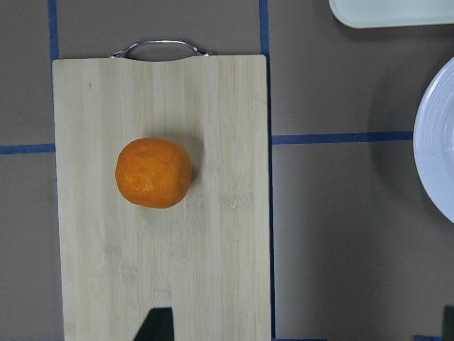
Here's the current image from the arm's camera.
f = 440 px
Q: In terms of width, is the orange seen at (x=154, y=167) larger than 3.3 centimeters? Return a boolean.
A: True
Q: Which lateral direction should the orange seen at (x=154, y=167) be displaced in so that it is horizontally centred in the frame, the camera remaining stationary?
A: right
